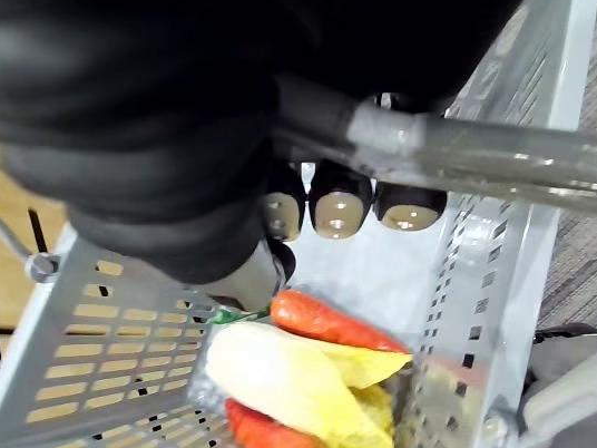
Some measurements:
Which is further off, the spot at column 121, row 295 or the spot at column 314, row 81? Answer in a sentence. The spot at column 121, row 295 is further.
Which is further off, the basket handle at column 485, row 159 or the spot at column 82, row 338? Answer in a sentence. The spot at column 82, row 338 is further.
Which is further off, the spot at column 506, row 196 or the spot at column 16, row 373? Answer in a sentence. The spot at column 16, row 373 is further.
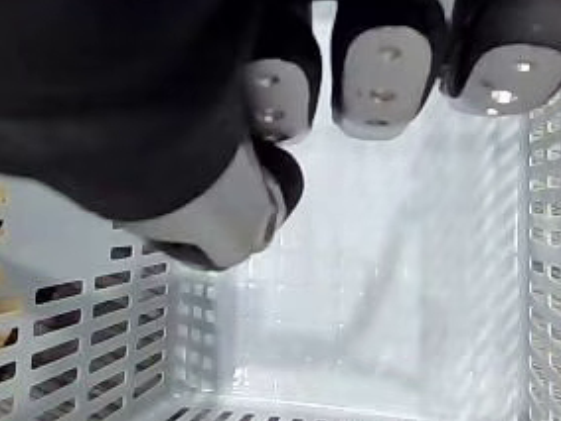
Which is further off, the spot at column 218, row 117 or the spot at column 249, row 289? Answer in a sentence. The spot at column 249, row 289 is further.
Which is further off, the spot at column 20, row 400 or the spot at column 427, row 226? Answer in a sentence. The spot at column 427, row 226 is further.
